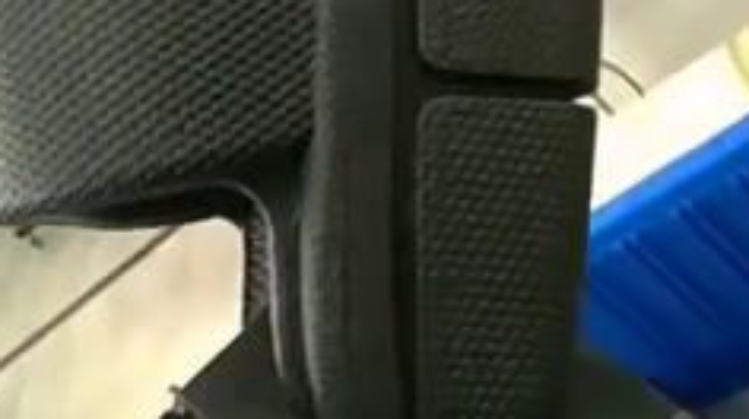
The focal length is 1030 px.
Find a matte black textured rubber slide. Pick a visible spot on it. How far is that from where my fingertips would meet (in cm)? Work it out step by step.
Where the fingertips would meet: at (389, 326), depth ≈ 11.0 cm
Matte black textured rubber slide: at (445, 226), depth ≈ 7.3 cm
Forward = object depth - fingertip depth = 7.3 - 11.0 = -3.7 cm
Right of the fingertips ≈ 0.1 cm
Down from the fingertips ≈ -1.3 cm
Distance = √(forward² + right² + down²) = √((-3.7)² + 0.1² + (-1.3)²) = 3.9 cm
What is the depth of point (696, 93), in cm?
82.4
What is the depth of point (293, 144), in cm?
7.4
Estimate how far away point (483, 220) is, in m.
0.074
